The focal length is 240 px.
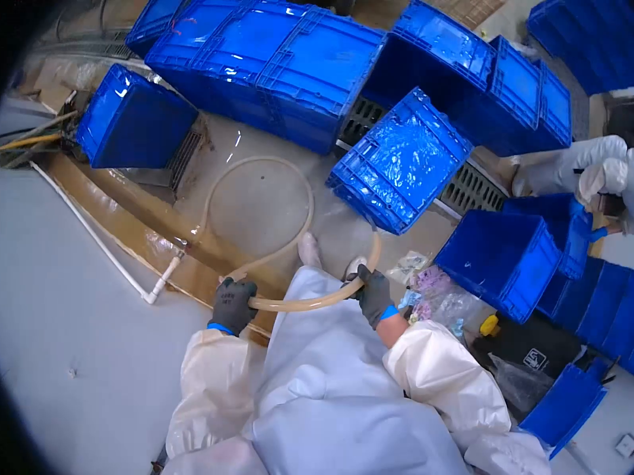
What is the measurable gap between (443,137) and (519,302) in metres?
0.707

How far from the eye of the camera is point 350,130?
114.0 cm

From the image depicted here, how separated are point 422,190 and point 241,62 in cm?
66.0

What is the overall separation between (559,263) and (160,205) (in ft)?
6.671

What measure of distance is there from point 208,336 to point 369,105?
1.242 meters

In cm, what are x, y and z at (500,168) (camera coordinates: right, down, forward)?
(109.9, -43.2, 112.1)

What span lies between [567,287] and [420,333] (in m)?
1.786

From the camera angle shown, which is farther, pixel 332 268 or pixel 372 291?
pixel 332 268

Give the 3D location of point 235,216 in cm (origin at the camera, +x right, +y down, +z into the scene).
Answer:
(-40.0, -10.0, 114.1)

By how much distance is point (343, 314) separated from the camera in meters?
0.607

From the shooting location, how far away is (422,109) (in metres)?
0.589

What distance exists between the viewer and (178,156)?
116.5cm

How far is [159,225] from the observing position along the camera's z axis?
1.115 metres

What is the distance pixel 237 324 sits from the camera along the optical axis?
0.419 m

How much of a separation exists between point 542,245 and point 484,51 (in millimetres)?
823

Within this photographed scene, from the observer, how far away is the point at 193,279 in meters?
1.040

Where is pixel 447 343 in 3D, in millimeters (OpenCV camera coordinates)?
(221, 185, 346)

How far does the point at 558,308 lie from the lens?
1.021 metres

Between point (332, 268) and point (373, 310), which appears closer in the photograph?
point (373, 310)

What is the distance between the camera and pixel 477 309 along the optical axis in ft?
4.052
